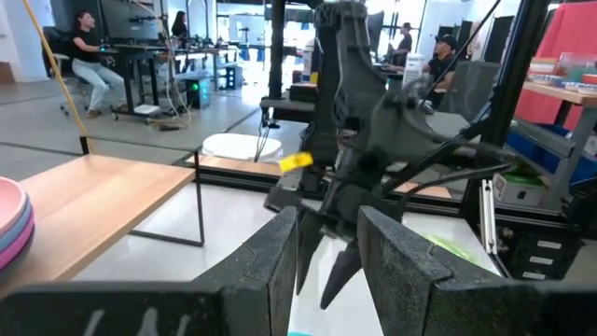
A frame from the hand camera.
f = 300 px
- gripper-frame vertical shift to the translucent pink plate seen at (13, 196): down by 5.4 centimetres
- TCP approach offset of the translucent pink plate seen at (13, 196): 13.9 centimetres
